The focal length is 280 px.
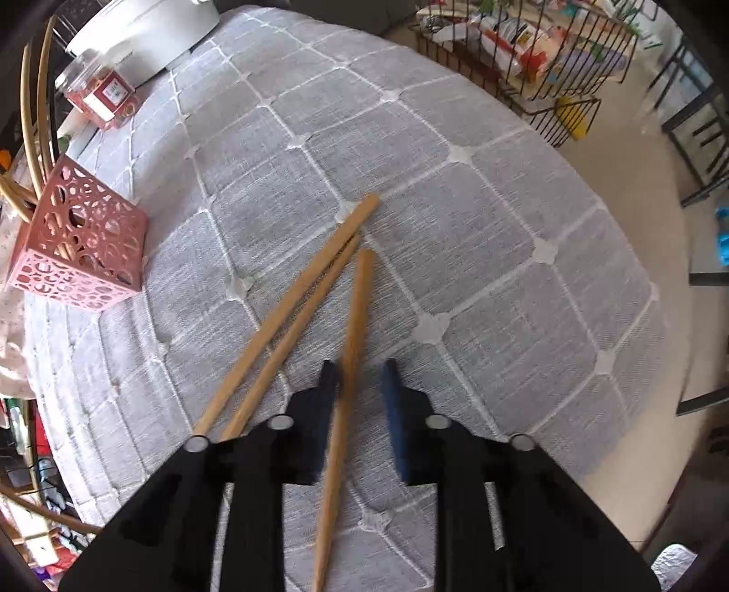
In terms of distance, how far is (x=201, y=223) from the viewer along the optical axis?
15.5cm

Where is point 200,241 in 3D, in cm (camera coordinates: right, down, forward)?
(-9.9, -3.7, 15.2)

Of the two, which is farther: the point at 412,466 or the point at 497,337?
the point at 497,337

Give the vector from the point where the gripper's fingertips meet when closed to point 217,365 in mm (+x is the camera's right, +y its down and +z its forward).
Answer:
(-77, -2, 4)

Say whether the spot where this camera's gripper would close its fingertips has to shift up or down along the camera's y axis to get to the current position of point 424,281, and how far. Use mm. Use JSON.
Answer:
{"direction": "up", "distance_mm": 46}

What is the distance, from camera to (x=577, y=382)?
104 mm

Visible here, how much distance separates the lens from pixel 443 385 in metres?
0.12

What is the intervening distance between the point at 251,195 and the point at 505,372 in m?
0.17

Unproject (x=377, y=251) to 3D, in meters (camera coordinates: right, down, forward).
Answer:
(0.009, -0.024, 0.132)

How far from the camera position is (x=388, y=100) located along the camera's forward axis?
0.15 m

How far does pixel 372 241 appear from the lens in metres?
0.13

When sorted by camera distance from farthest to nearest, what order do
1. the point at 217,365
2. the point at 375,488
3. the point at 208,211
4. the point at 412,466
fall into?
1. the point at 208,211
2. the point at 217,365
3. the point at 375,488
4. the point at 412,466

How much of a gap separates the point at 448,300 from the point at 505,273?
3.2 centimetres

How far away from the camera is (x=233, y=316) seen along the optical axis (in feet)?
0.45

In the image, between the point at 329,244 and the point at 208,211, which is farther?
the point at 208,211

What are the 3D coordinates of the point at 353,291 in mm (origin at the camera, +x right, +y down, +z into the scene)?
(-3, -5, 129)

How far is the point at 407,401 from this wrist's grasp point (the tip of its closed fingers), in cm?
4.8

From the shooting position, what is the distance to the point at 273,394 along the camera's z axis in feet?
0.41

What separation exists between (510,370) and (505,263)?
5.0cm

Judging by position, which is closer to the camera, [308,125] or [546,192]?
[546,192]

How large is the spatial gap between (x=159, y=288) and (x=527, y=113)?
44.0cm

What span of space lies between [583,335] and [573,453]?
0.205ft

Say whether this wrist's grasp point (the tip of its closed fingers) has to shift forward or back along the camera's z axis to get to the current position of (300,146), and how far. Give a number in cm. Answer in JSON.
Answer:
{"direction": "forward", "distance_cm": 2.5}

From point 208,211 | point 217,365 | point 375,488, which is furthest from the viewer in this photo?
point 208,211

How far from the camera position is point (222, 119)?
17.6 cm

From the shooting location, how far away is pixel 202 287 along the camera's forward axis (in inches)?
5.71

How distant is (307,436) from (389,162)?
0.455ft
